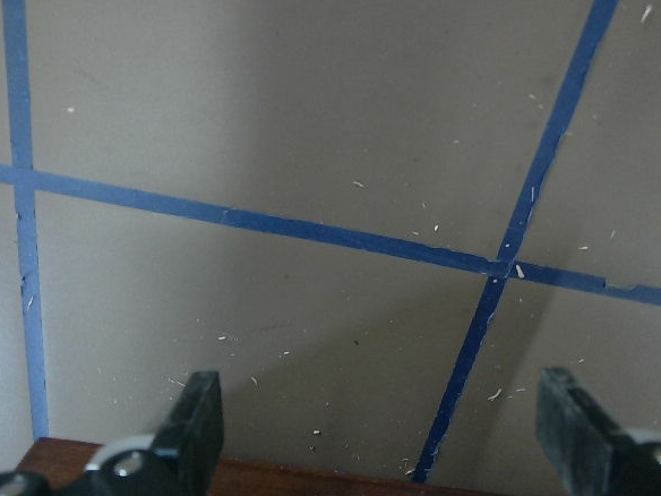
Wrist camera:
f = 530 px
I'm wondering how far the surface at (x=594, y=153) is from the surface at (x=238, y=341). [millimetres] Roughly is fine. Just the number.
Answer:
204
From this vantage point, how far off is the surface at (x=264, y=315)? [millimetres] Roughly is fine. Just the number.
Answer:
287
The surface at (x=594, y=153) — depth? [millimetres] Roughly is fine. Just the number.
Answer:
239
The surface at (x=128, y=441) is how far from the surface at (x=358, y=365)? [millimetres] Roughly is fine. Just the number.
Answer:
156
Depth reading at the surface at (x=238, y=341)? [millimetres] Roughly is fine. Just the number.
Answer:
295
Determine whether the surface at (x=128, y=441) is positioned at a distance of less than 210 mm from the camera. Reply YES or NO.
Answer:
NO.
